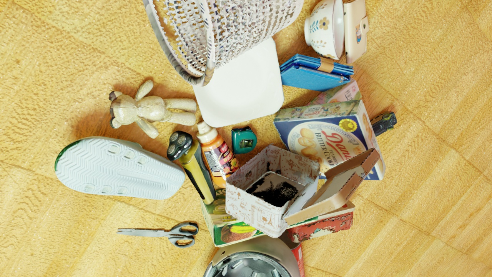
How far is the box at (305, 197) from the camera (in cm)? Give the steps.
Opposite edges: (226, 178), (361, 182)
Physical size: about 25.4 cm
Size in pixels = sqrt((361 - 226)^2 + (182 - 178)^2) = 135 px
Focal length: about 350 px
Depth = focal length * physical size / size in pixels = 350 * 25.4 / 135 = 65.9 cm
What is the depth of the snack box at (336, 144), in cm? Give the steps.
Opposite edges: (280, 138), (376, 138)
Physical size: about 19.7 cm
Size in pixels = 376 - 280 = 96 px
Depth = focal length * physical size / size in pixels = 350 * 19.7 / 96 = 71.8 cm
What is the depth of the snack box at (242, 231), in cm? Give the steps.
Opposite edges: (216, 246), (322, 218)
Physical size: about 23.9 cm
Size in pixels = sqrt((322 - 216)^2 + (246 - 218)^2) = 110 px
Depth = focal length * physical size / size in pixels = 350 * 23.9 / 110 = 76.0 cm
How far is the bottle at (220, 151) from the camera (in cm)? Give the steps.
Opposite edges: (197, 123), (225, 188)
Physical size: about 14.1 cm
Size in pixels = sqrt((225 - 197)^2 + (188 - 123)^2) = 71 px
Depth = focal length * physical size / size in pixels = 350 * 14.1 / 71 = 69.5 cm
